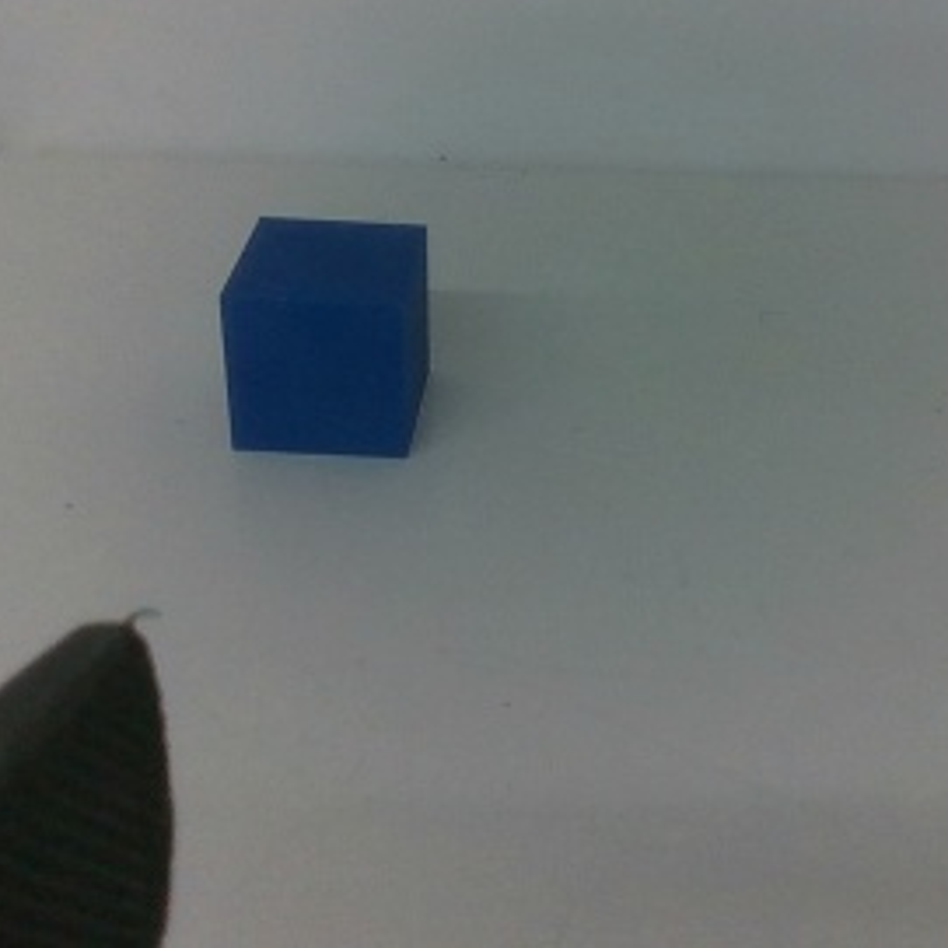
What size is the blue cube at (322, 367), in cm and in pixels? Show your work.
True size: about 6.9 cm
Edge pixels: (319, 453), (329, 223)
Size in the image = sqrt((329 - 319)^2 + (453 - 223)^2) = 230 px
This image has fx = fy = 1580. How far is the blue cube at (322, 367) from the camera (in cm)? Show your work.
Depth = focal length * true size / size in the image = 1580 * 6.9 / 230 = 47.4 cm
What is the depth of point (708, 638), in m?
0.393
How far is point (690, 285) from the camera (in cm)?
55.6
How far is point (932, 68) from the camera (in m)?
0.625
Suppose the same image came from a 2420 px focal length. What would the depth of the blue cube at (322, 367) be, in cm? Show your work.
Depth = focal length * true size / size in the image = 2420 * 6.9 / 230 = 72.6 cm
